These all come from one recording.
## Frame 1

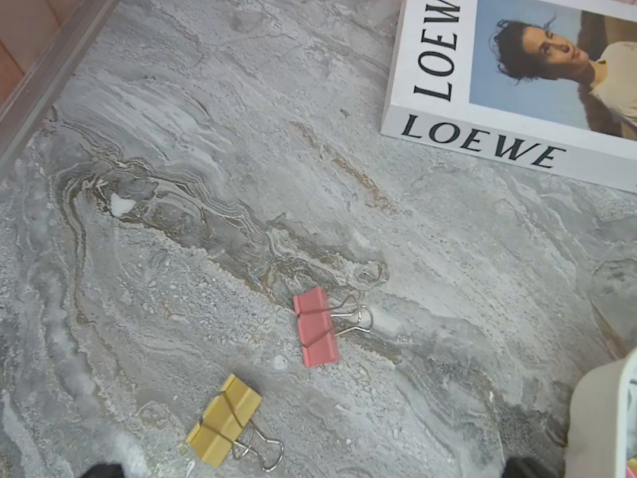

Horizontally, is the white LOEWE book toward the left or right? Right
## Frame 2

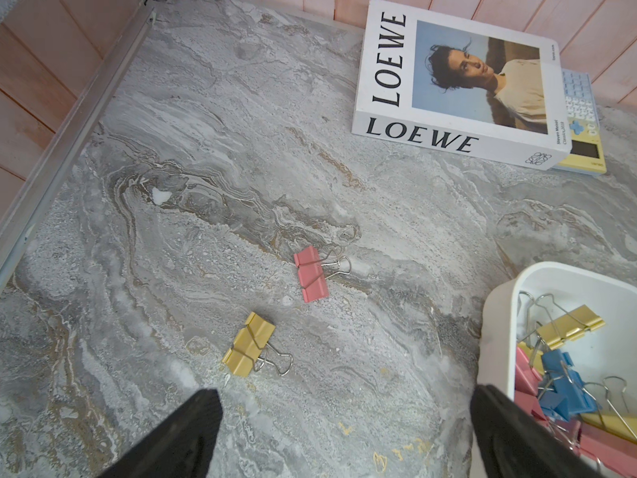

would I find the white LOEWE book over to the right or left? Right
